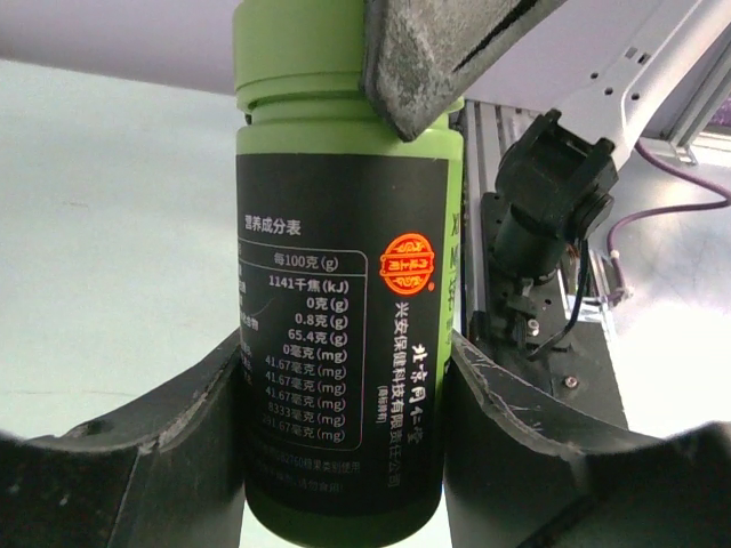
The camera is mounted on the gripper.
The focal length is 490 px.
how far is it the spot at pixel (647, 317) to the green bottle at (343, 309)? Approximately 46.4 cm
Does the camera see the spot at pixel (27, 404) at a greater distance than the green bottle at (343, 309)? Yes
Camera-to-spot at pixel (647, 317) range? Approximately 47.0 cm
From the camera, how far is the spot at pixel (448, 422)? Approximately 11.7 cm
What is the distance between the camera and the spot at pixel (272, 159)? Approximately 9.4 cm
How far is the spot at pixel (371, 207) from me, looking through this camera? Approximately 9.2 cm
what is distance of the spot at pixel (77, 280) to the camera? Approximately 42.2 cm
